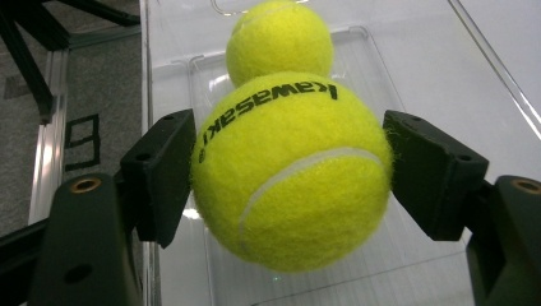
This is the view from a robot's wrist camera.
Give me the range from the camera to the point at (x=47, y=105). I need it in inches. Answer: The point at (x=47, y=105) sits about 39.6 in away.
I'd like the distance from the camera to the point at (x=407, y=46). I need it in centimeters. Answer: 22.1 cm from the camera.
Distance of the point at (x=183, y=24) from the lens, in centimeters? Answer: I'd say 23.8 cm.
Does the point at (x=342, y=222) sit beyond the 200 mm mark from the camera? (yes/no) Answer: no
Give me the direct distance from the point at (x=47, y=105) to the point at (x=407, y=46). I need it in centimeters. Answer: Looks like 121.7 cm.
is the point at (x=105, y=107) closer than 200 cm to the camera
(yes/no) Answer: yes
